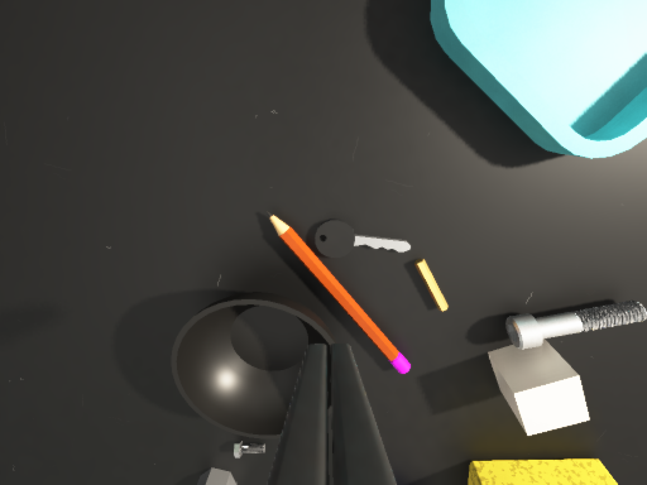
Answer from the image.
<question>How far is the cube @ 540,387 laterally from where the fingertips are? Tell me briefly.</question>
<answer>From here, 4.4 inches right.</answer>
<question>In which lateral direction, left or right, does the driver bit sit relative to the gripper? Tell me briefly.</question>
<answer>For the driver bit, it's right.</answer>
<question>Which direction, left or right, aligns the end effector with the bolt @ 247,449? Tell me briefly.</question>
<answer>I'm going with left.</answer>
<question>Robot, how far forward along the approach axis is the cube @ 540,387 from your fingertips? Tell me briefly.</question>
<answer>Roughly 2.4 inches ahead of the tips.</answer>
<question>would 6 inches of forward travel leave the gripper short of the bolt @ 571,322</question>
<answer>No.</answer>
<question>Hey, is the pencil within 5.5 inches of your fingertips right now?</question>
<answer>Yes.</answer>
